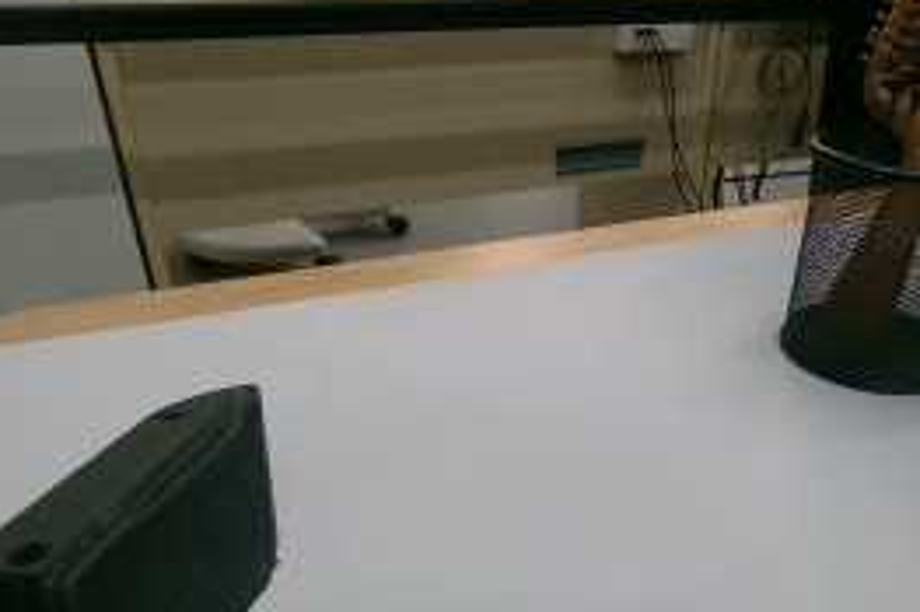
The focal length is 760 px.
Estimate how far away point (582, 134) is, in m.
1.57
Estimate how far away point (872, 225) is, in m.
0.31
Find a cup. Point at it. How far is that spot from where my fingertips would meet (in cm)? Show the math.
Where the fingertips would meet: pixel (607, 417), depth ≈ 11.4 cm
Cup: pixel (904, 229), depth ≈ 30.2 cm
Ahead = object depth - fingertip depth = 30.2 - 11.4 = 18.8 cm
Right of the fingertips ≈ 13.5 cm
Down from the fingertips ≈ -6.3 cm
Distance = sqrt(ahead^2 + right^2 + down^2) = sqrt(18.8^2 + 13.5^2 + (-6.3)^2) = 24.0 cm
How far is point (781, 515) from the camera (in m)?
0.26
